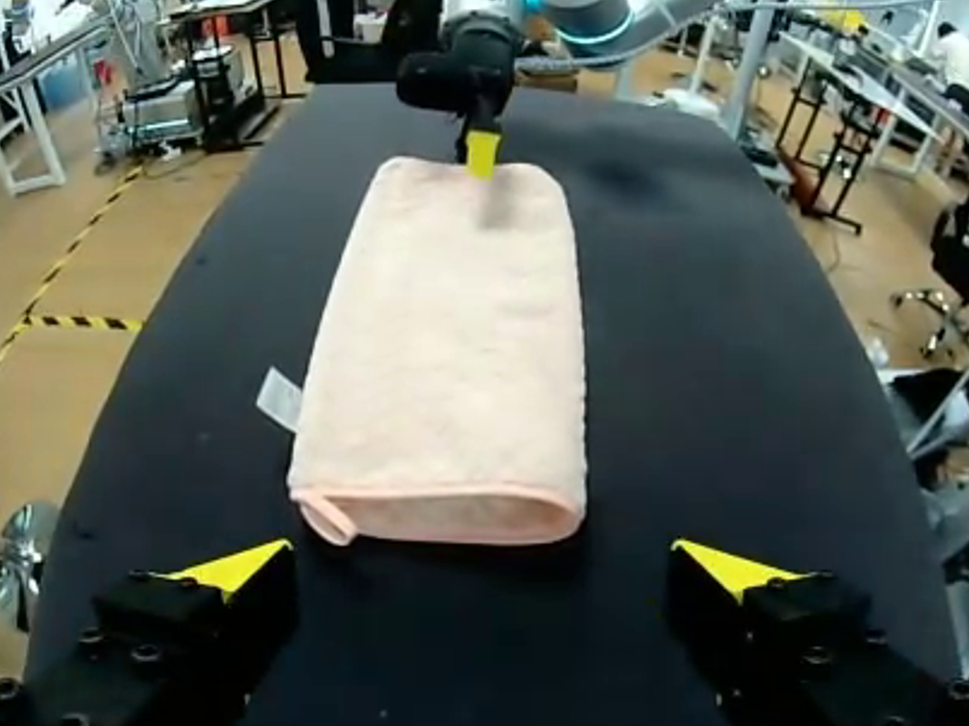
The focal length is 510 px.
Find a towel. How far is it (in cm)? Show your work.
Location: (453, 364)
Edge pixels: (313, 348), (583, 348)
Apparent size = 583 − 313 = 270 px
Actual size ≈ 17.5 cm
Distance = focal length × actual size ÷ apparent size = 510 × 17.5 ÷ 270 = 33.1 cm
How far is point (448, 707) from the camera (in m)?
0.219
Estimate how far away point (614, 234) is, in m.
0.477
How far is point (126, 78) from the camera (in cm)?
177.8
